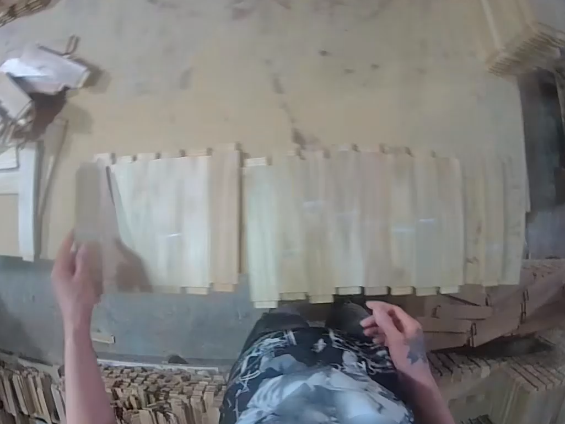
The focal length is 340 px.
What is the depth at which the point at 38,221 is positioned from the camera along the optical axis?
0.549 m

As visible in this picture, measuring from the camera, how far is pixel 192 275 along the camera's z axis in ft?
1.771

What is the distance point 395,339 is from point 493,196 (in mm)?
312

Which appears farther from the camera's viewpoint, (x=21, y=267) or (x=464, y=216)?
(x=21, y=267)

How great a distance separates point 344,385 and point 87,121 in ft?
1.999

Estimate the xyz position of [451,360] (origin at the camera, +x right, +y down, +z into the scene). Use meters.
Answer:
(0.675, 0.554, 1.113)

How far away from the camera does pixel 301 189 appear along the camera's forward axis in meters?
0.534

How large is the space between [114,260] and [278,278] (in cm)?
29.4

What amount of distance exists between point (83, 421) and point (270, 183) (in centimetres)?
44.8

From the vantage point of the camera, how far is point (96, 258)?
1.601ft

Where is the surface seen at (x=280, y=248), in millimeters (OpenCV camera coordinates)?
(-3, 57, 534)

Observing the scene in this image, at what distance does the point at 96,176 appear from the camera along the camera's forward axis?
0.525 metres

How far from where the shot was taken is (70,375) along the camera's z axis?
14.05 inches

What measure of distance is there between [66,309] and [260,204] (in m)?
0.340

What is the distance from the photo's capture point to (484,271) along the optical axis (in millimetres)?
528

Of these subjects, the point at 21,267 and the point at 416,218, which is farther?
the point at 21,267

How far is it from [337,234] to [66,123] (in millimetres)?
546

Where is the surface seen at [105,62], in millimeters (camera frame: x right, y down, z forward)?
(-326, -298, 538)

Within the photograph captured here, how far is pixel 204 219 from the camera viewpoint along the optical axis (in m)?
0.542

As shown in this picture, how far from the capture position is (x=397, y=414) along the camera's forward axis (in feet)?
1.006

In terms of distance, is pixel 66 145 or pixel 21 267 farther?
pixel 21 267
